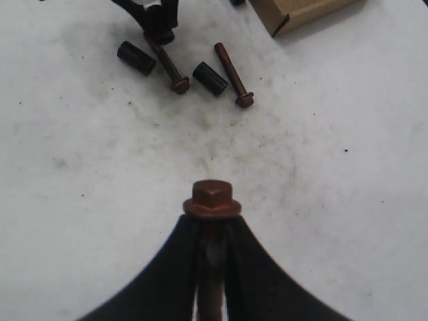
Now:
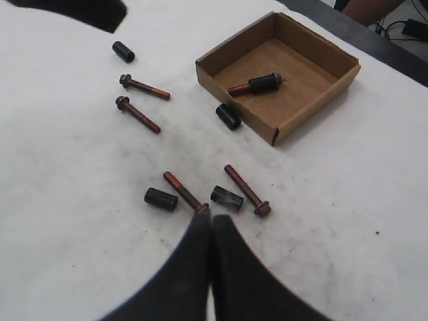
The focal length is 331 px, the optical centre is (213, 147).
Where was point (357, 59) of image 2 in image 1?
out of view
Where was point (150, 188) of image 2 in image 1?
[125, 42]
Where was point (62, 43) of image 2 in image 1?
out of view
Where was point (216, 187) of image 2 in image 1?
[202, 63]
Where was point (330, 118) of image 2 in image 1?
[339, 26]
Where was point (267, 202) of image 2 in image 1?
[251, 94]
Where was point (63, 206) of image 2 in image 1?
[16, 33]
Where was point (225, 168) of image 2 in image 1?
[216, 46]
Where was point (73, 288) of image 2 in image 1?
[19, 126]
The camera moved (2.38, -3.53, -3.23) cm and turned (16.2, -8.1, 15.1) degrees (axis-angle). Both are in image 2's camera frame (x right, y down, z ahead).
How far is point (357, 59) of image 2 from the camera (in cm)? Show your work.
Same point in image 1: out of view, so can't triangulate
Estimated depth ~ 42.5 cm
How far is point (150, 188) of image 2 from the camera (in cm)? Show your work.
Same point in image 1: (125, 42)
Lens distortion: small
With the camera's turn undone = (125, 42) rotated by (-16.2, 8.1, -15.1) degrees = (165, 158)
Parallax in y = 158 - 188 = -30 px
Pixels from centre = 158 - 147 = 11 px
Depth = (focal length * move down - pixels from centre * move ahead) / parallax = (331 * (-3.53) - 11 * (-3.23)) / (-30) = (-1168.43 - (-35.53)) / (-30) = -1132.9 / (-30) = 37.8 cm
